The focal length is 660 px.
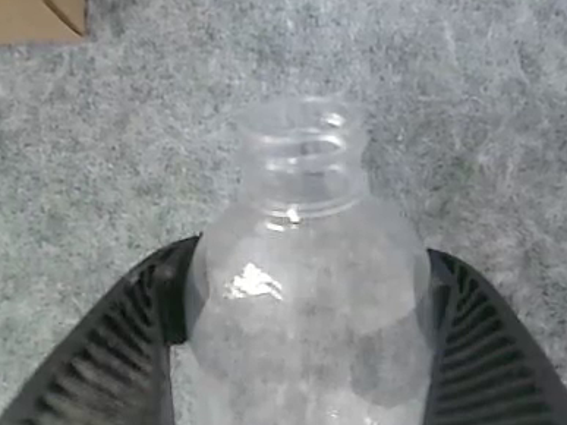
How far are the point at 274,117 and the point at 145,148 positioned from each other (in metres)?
0.037

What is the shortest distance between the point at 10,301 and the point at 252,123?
0.079m

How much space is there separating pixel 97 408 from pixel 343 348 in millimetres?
55

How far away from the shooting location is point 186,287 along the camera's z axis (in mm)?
130

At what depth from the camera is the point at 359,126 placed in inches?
7.41

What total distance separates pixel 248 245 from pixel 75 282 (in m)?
0.068

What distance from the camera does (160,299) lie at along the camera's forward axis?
0.119 m

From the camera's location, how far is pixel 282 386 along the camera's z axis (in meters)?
0.138

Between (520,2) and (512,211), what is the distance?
0.211 feet

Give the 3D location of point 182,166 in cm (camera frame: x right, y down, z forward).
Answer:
(-2.8, -1.3, 18.8)

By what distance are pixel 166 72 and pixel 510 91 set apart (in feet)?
0.334

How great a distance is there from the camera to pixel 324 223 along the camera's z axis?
0.141 m

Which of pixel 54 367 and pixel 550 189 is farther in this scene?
pixel 550 189

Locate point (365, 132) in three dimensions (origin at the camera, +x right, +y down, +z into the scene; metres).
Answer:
(0.024, -0.023, 0.190)

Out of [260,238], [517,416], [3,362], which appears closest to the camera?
[517,416]

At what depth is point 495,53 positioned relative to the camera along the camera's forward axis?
0.632 ft

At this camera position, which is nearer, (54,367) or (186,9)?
(54,367)

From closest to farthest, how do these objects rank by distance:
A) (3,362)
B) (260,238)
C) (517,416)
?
(517,416), (260,238), (3,362)

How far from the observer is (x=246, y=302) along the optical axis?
0.441ft

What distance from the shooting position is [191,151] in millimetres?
188

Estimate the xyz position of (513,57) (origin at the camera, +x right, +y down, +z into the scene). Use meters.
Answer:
(0.069, -0.047, 0.193)

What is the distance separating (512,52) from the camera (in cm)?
19.3

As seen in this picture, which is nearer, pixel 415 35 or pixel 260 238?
pixel 260 238
